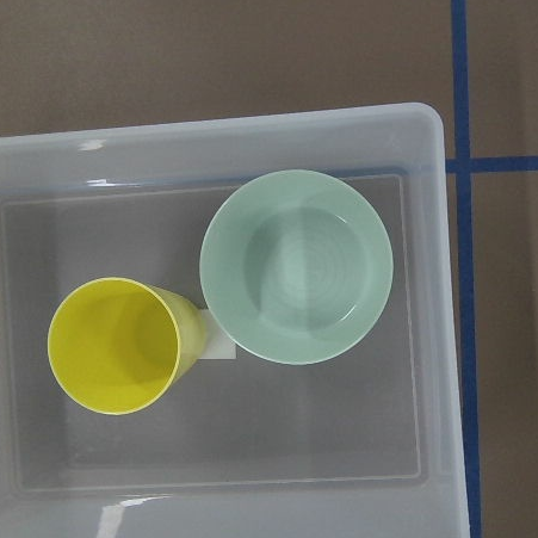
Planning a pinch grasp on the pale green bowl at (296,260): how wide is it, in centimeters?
12.0 centimeters.
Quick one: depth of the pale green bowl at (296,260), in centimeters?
38.4 centimeters.
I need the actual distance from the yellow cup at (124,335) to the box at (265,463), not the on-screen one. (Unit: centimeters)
13.1 centimeters.
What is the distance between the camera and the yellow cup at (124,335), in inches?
14.8 inches.
